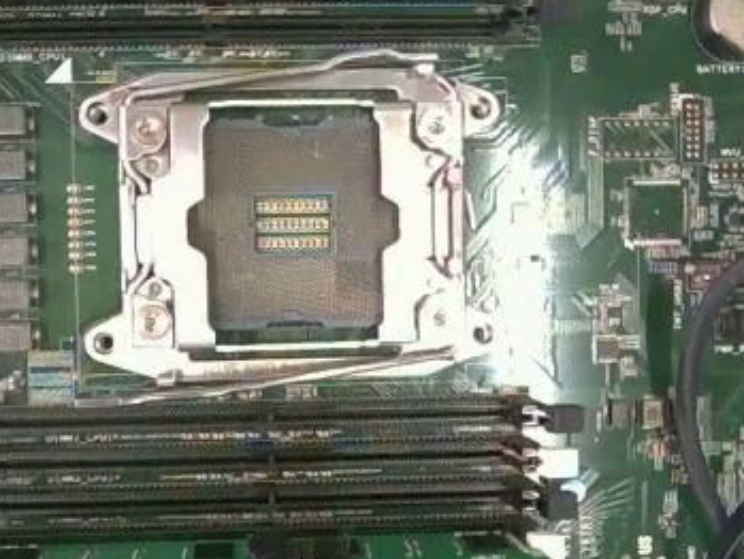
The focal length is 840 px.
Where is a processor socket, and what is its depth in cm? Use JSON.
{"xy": [293, 199], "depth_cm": 20.7}
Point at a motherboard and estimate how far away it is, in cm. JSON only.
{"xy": [169, 210], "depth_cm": 20.0}
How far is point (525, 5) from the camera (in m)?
0.20
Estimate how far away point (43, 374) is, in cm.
20.9
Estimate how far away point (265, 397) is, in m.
0.21
